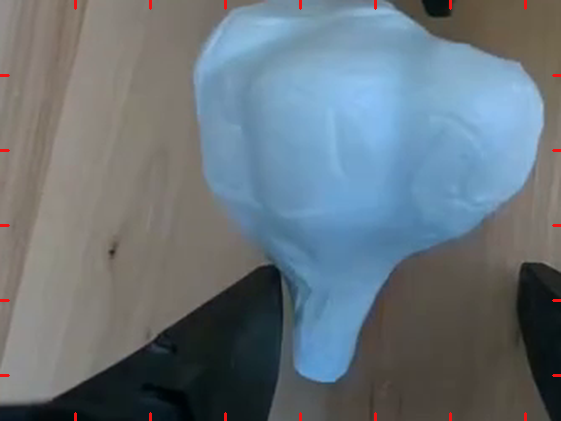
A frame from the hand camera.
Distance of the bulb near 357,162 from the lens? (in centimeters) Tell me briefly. Maybe 7.5 centimetres.
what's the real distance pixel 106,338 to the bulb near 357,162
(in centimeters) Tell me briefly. I'd say 9.8 centimetres.
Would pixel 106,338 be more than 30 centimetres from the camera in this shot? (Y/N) N
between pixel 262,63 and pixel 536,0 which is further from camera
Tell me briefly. Looks like pixel 536,0.
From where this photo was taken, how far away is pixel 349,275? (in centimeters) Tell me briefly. That's 9.1 centimetres.
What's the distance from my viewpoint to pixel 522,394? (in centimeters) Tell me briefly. About 10.2 centimetres from the camera.
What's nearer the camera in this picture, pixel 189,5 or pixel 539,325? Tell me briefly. Pixel 539,325 is closest.
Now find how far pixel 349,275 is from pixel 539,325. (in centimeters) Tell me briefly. Roughly 3.5 centimetres in a straight line.
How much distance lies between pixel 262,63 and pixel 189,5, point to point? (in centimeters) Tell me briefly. roughly 8.4 centimetres
